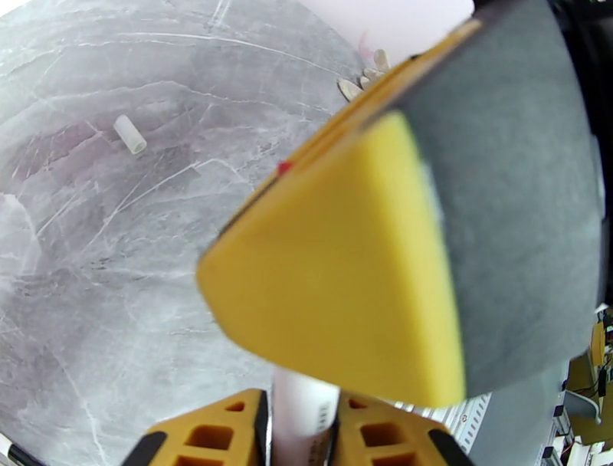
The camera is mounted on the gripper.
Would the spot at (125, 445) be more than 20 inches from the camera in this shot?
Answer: No
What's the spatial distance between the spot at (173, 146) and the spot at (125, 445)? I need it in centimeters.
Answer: 24.3 centimeters
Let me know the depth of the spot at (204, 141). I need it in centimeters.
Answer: 27.2 centimeters
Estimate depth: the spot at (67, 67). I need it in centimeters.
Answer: 21.8 centimeters
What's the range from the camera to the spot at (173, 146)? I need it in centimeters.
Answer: 25.5 centimeters
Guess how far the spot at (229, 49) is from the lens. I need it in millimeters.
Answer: 330 millimeters
